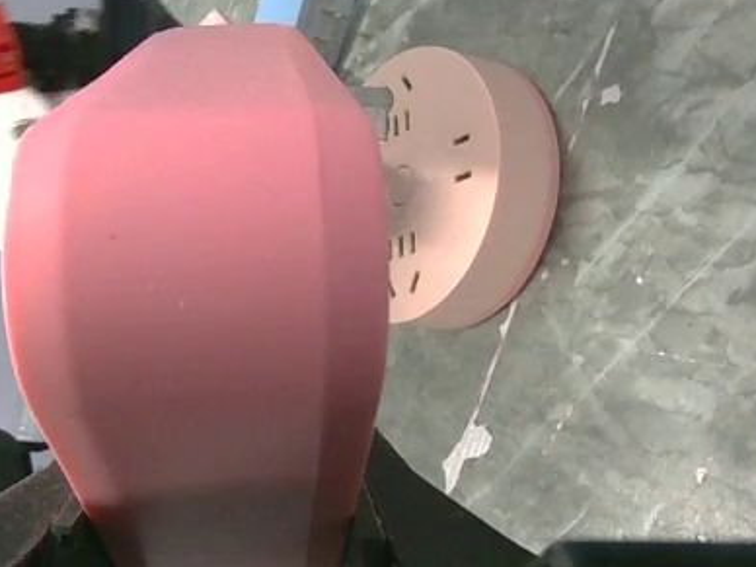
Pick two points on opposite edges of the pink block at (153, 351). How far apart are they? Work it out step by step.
True span ≈ 3.3 cm
Edges: (12, 351), (384, 351)
Span in pixels = 384 − 12 = 372 px
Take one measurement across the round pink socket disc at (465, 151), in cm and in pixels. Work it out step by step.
True span ≈ 9.2 cm
Edges: (456, 53), (483, 321)
Span in pixels = √((483 − 456)² + (321 − 53)²) = 269 px
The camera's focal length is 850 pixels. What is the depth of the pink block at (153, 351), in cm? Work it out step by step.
Distance from the camera = focal length × true span ÷ span in pixels = 850 × 3.3 ÷ 372 = 7.5 cm
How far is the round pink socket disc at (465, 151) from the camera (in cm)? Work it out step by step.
Distance from the camera = focal length × true span ÷ span in pixels = 850 × 9.2 ÷ 269 = 29.1 cm
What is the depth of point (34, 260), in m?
0.071
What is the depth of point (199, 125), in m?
0.073
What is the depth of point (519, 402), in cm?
28.9
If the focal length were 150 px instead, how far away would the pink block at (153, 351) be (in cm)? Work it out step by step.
Distance from the camera = focal length × true span ÷ span in pixels = 150 × 3.3 ÷ 372 = 1.3 cm
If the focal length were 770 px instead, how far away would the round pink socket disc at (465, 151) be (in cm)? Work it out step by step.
Distance from the camera = focal length × true span ÷ span in pixels = 770 × 9.2 ÷ 269 = 26.3 cm
